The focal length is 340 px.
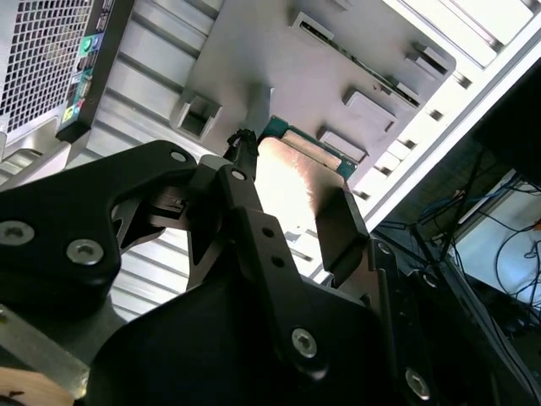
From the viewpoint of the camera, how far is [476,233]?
132.2 centimetres

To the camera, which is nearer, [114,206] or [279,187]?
[114,206]

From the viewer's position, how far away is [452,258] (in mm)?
1387

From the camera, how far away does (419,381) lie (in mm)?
70

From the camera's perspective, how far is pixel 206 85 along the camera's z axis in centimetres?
33.4

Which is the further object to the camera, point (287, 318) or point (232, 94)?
point (232, 94)

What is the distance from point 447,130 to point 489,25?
10.4cm

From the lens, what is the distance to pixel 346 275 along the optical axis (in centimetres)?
12.6

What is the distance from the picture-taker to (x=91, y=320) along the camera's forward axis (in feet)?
0.22

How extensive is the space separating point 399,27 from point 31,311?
13.51 inches

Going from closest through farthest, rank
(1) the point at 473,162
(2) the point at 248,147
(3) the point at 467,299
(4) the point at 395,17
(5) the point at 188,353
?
(5) the point at 188,353
(2) the point at 248,147
(4) the point at 395,17
(3) the point at 467,299
(1) the point at 473,162

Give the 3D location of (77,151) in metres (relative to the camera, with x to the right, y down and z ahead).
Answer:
(-0.197, -0.050, 0.341)

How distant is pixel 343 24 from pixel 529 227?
1.42 metres

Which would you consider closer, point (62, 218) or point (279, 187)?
point (62, 218)

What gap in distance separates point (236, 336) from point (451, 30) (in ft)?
1.16

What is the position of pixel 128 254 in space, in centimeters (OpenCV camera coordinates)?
(-19.5, 7.4, 46.0)

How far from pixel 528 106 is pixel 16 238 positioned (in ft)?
4.64

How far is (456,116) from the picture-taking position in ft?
1.17

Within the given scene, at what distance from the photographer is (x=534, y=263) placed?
1427 mm

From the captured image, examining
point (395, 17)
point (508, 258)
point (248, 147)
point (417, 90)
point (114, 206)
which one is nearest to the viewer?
point (114, 206)

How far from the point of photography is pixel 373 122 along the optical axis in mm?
348

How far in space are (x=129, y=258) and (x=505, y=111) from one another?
1298mm

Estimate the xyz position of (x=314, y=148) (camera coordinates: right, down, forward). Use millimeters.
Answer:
(20, -23, 147)
